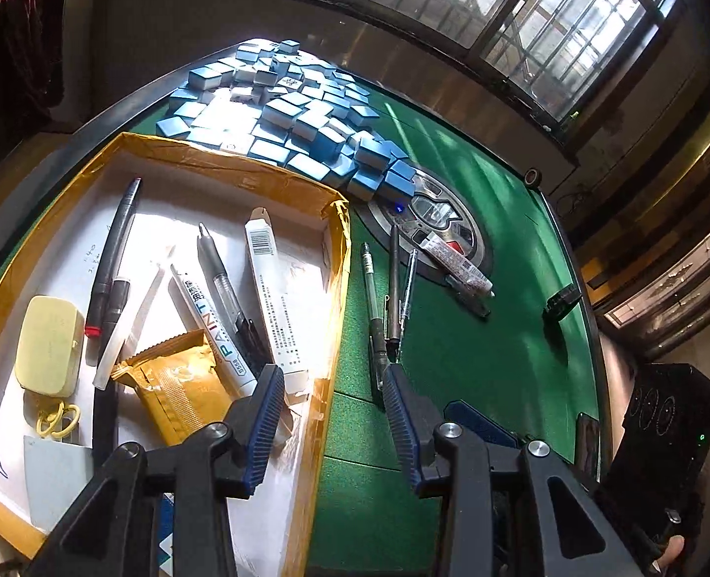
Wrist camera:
Prompt: Depth-wise, which is further back, the black pen located at (229, 290) or the yellow-edged cardboard box located at (229, 166)?
Response: The yellow-edged cardboard box

Prompt: The gold packet located at (179, 389) — depth?
Response: Approximately 137 mm

Prompt: How far is the spot at pixel (552, 409) away from the black pen located at (229, 290)?
Response: Approximately 396 mm

Prompt: How far away from the viewer does the white tube box located at (273, 295) sit?
Response: Approximately 189 mm

Prompt: How far away from the viewer does the white paint marker located at (211, 322) sit?
Response: Approximately 176 mm

